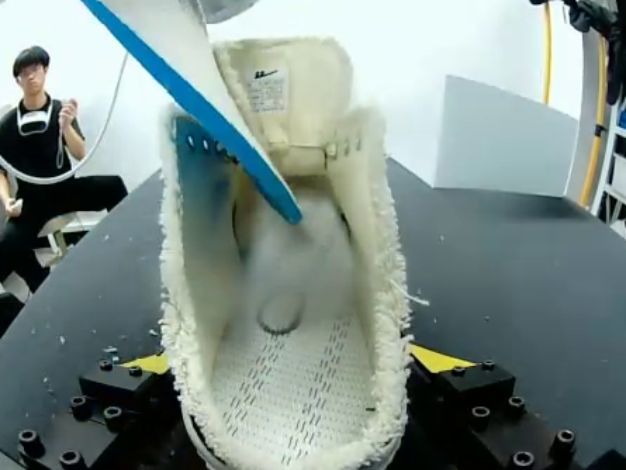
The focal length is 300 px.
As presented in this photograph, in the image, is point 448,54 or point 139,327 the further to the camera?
point 448,54

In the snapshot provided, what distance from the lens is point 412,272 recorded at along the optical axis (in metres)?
0.19

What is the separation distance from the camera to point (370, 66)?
1190mm

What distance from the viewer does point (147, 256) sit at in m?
0.19

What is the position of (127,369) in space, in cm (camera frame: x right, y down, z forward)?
(-5.6, 4.1, 7.1)

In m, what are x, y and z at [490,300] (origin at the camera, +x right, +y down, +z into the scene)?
(0.113, 0.040, 0.161)

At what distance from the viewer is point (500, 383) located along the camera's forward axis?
64mm

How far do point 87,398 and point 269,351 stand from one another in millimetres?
73

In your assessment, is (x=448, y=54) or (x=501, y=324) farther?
(x=448, y=54)

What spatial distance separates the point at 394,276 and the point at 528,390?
4.04 inches

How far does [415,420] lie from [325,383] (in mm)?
37

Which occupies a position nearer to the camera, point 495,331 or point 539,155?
point 495,331

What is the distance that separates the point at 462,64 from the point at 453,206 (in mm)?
1272

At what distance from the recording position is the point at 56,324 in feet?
0.40

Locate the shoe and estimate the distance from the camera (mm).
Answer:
(291, 335), 122 mm

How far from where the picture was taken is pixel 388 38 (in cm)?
111.5

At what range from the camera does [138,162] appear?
1374 mm

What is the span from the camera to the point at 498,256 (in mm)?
206
